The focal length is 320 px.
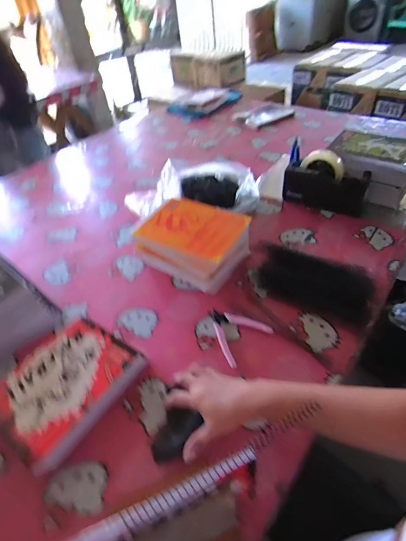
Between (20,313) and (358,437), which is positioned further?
(20,313)

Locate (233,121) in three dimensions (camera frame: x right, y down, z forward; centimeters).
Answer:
(12.3, -60.7, 130.7)

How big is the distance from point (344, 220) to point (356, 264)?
169 mm

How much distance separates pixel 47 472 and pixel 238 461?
0.269m

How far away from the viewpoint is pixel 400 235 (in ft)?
2.466

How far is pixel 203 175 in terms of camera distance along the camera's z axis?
95.5 cm

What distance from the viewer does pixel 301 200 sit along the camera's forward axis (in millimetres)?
840

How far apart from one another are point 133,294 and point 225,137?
797 mm

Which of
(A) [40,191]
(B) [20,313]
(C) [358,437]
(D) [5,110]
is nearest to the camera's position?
(C) [358,437]

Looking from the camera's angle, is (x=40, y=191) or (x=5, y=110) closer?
(x=40, y=191)

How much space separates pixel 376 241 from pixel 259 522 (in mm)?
603

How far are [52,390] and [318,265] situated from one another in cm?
53.7

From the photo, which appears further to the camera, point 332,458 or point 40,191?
point 40,191

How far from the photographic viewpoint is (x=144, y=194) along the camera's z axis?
945 millimetres

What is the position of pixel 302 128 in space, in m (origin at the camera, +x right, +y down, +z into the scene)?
(0.358, -0.511, 1.154)

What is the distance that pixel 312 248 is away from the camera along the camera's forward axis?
0.721 metres

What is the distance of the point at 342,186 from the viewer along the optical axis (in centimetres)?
77.0

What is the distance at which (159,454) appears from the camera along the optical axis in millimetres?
447

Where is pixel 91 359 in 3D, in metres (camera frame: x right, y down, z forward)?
(-0.179, 0.142, 0.516)

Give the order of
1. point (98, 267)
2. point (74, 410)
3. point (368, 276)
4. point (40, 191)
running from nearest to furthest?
point (74, 410) → point (368, 276) → point (98, 267) → point (40, 191)

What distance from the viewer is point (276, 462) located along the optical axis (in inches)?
16.63

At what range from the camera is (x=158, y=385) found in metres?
0.530

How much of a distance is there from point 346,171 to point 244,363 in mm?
543
